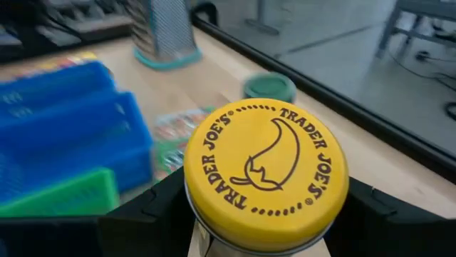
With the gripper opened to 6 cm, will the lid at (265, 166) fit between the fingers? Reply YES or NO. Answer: YES
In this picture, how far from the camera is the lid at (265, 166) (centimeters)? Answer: Close to 6.3 cm.
